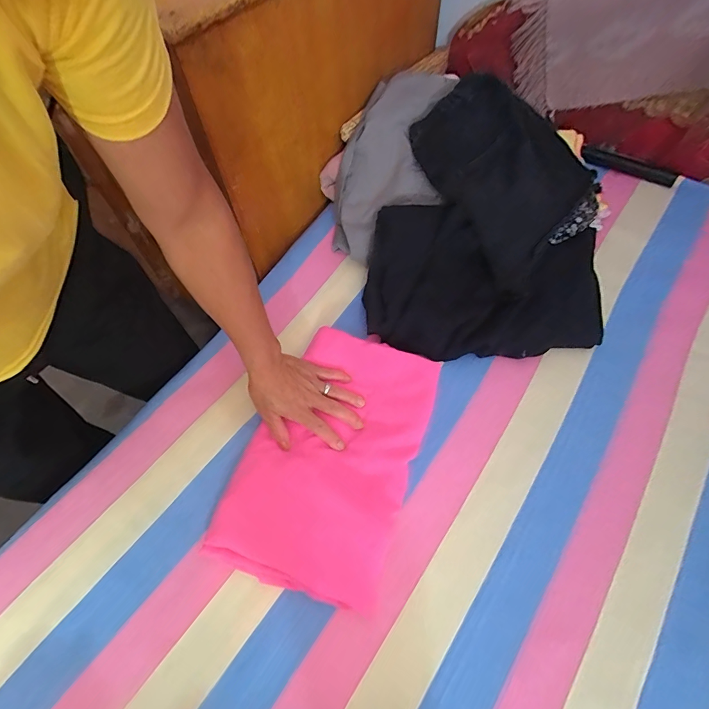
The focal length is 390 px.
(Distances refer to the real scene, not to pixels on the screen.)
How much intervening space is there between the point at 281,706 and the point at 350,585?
0.401 feet

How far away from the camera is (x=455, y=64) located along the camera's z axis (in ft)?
2.328

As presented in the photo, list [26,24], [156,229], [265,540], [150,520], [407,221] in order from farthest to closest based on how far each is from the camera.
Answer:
[407,221]
[150,520]
[265,540]
[156,229]
[26,24]

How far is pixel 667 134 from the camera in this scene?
2.064ft

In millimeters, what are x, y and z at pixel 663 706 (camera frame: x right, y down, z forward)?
(287, 327, 362)

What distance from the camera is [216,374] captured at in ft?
1.777

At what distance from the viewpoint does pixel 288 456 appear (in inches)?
18.70

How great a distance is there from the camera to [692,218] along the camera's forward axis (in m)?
0.609

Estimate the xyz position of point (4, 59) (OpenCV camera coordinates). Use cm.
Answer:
(-15.6, -13.2, 17.4)

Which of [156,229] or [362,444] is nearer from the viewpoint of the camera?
[156,229]

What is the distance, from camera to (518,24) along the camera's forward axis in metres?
0.641

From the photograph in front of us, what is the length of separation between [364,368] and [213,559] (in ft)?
0.928

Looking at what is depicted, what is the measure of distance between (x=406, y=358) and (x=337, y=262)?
0.204 m

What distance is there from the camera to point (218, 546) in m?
0.419

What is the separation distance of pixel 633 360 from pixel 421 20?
0.644 metres

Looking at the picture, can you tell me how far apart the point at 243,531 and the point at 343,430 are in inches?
6.37

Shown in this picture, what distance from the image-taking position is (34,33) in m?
0.178

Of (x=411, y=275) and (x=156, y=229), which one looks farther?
(x=411, y=275)

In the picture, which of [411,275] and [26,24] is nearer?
[26,24]

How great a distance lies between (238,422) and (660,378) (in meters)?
0.583

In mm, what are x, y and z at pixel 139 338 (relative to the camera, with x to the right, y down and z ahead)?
(-280, -20, 506)

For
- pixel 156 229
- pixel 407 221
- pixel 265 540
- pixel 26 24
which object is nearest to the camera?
pixel 26 24

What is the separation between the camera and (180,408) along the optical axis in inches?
20.91
